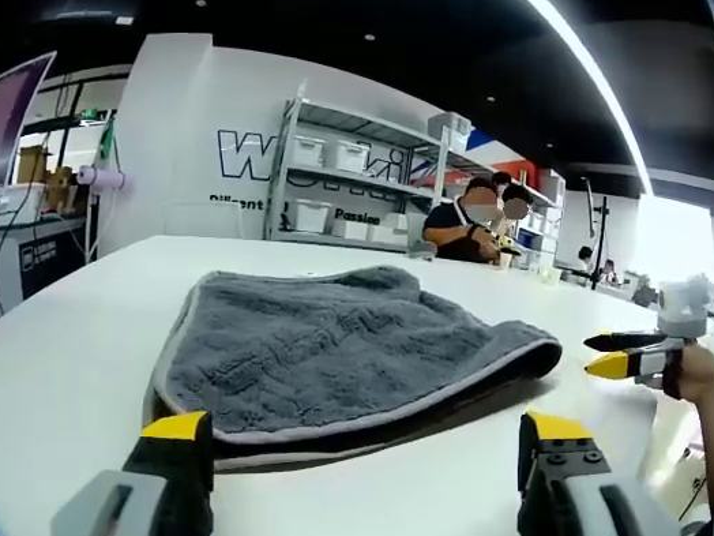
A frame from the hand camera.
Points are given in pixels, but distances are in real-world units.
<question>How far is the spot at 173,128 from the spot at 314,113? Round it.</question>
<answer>1.4 m</answer>
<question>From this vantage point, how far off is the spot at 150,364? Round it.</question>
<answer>0.2 m</answer>
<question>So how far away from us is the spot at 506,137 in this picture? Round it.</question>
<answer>4.3 m</answer>
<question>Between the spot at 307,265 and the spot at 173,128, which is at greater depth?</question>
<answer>The spot at 173,128</answer>
